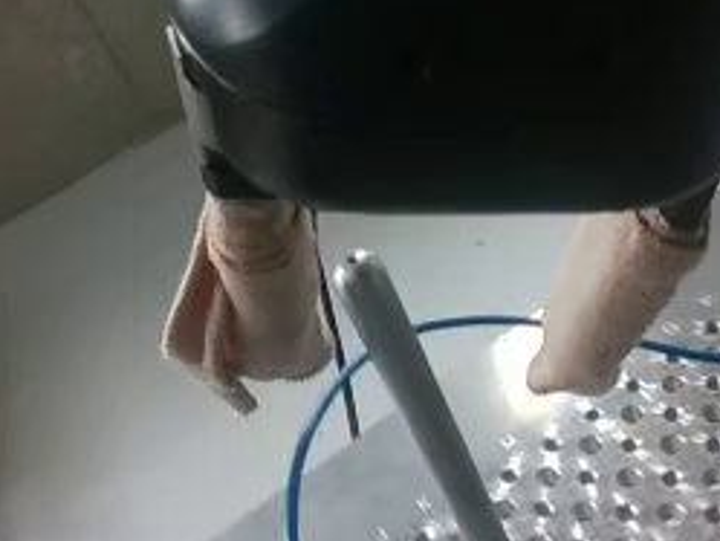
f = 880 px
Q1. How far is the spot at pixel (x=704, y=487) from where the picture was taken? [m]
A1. 0.3

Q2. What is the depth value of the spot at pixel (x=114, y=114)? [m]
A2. 2.4

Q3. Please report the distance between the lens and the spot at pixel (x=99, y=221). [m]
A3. 2.2

